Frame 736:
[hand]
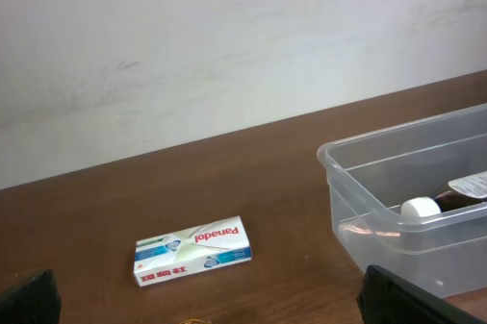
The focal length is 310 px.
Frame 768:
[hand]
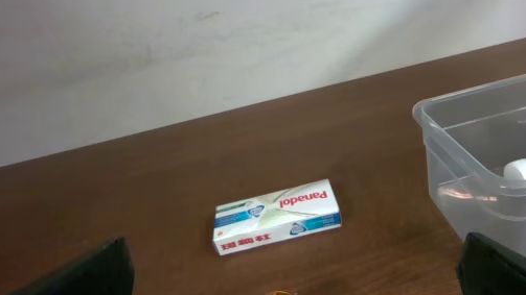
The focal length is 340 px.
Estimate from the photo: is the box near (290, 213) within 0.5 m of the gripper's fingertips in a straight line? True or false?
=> true
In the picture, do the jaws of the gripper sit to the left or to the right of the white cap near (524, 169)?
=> left
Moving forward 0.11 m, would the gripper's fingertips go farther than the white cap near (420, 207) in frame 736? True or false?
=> false
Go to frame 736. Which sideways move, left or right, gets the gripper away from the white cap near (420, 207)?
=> left
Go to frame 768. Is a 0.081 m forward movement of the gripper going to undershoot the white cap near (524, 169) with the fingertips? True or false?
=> true
